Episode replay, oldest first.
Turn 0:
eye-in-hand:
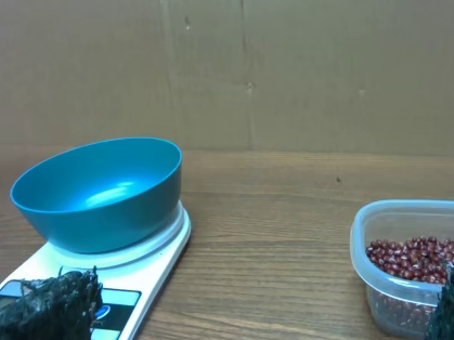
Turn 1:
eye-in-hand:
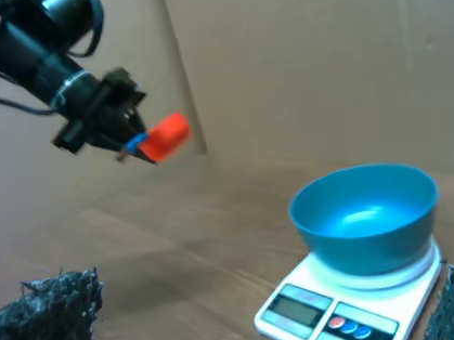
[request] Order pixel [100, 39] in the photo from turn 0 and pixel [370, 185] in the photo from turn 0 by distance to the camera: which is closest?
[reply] pixel [370, 185] in the photo from turn 0
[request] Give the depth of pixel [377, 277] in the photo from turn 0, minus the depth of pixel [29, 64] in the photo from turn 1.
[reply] -136 millimeters
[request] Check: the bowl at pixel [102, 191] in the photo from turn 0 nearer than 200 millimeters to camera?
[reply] no
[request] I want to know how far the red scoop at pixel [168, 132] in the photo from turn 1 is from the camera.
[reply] 403 millimeters
